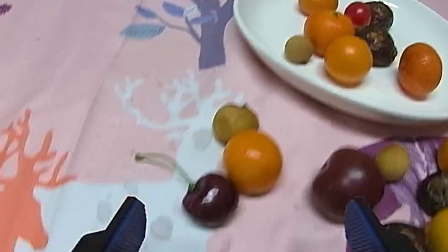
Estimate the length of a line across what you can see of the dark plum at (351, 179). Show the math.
Actual span: about 4.0 cm
Endpoints: (311, 199), (377, 167)
Apparent span = sqrt((377 - 311)^2 + (199 - 167)^2) = 73 px
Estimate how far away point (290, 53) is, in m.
0.262
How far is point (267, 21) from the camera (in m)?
0.309
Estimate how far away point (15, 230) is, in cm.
14.7
